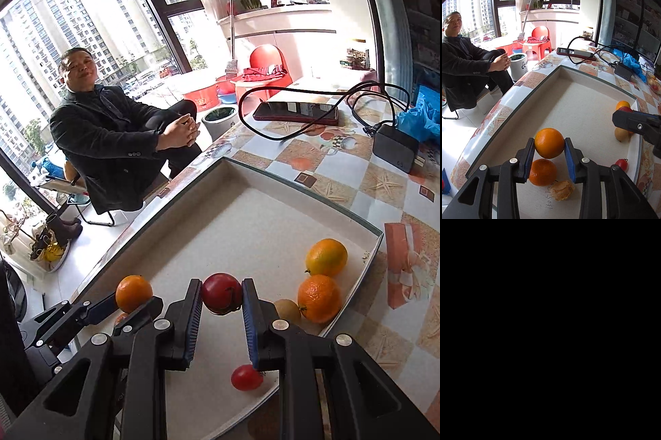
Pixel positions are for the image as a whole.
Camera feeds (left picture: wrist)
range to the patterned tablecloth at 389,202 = 180 millimeters
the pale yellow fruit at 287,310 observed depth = 137 millimeters
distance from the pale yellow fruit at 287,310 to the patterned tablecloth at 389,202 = 173 millimeters
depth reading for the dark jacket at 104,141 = 626 millimeters
